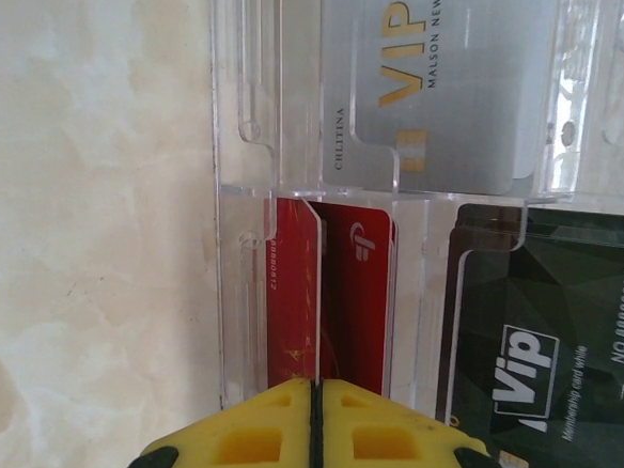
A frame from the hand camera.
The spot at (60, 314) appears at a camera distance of 12 centimetres.
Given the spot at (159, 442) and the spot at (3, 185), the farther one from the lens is the spot at (3, 185).
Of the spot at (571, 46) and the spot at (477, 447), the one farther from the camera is the spot at (571, 46).
